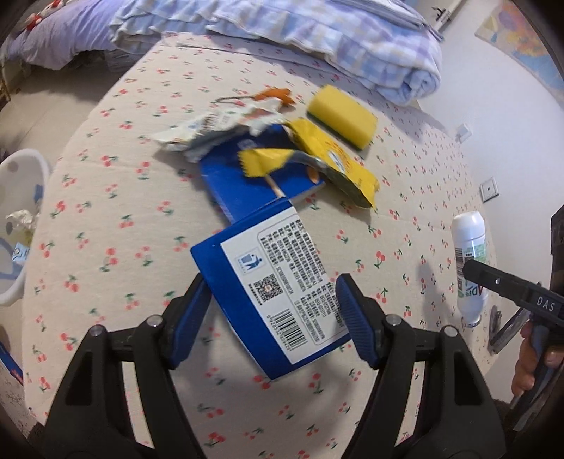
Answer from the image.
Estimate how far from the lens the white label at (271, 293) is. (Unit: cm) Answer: Roughly 10.2 centimeters.
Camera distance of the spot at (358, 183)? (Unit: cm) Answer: 19.9 centimeters.
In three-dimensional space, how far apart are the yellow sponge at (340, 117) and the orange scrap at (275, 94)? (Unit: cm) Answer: Close to 7.8 centimeters.
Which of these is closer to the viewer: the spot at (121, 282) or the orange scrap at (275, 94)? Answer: The spot at (121, 282) is closest.
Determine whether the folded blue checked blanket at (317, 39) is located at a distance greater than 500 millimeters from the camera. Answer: No.
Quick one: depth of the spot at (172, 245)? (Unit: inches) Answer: 5.6 inches from the camera.
